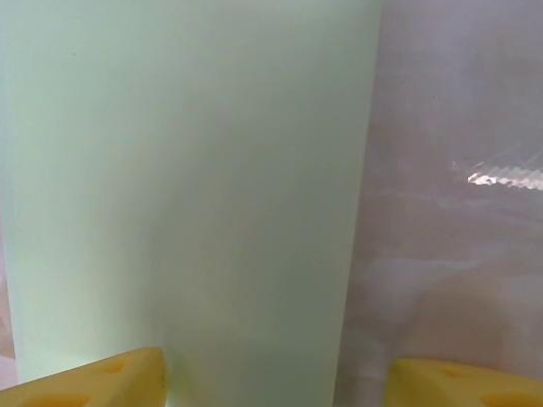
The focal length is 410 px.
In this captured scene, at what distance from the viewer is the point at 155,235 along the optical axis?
0.081m

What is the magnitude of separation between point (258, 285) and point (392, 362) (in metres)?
0.030

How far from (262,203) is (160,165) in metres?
0.021

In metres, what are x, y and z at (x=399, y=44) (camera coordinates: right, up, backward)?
(0.021, 0.026, -0.067)

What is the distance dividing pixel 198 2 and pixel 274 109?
23 millimetres

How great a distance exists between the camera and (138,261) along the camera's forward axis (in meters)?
0.083

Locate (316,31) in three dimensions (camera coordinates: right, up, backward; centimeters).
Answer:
(0.8, 2.9, -6.8)

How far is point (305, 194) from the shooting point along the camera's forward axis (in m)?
0.073

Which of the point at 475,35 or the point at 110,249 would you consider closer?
the point at 475,35

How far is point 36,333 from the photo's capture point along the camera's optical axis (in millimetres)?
94

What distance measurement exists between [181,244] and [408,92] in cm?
5.0

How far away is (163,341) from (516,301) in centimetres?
7.0

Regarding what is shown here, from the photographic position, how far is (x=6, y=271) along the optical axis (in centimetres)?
9.3

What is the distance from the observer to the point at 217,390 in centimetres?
8.5

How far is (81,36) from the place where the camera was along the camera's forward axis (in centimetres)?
7.7

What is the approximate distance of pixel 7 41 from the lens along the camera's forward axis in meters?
0.081

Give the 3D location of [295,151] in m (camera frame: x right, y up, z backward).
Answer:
(0.004, 0.009, -0.072)

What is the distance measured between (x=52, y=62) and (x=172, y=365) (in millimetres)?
66

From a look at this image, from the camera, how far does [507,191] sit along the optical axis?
67 mm
